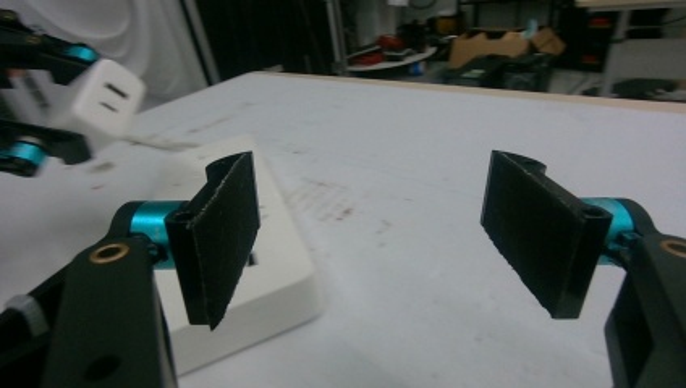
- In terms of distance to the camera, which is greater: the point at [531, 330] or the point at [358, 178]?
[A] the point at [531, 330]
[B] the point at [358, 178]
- [B]
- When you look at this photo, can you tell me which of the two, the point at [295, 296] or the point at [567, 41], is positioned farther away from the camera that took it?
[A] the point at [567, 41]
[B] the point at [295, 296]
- [A]
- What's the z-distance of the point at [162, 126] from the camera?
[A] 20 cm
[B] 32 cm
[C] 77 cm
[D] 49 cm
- [D]
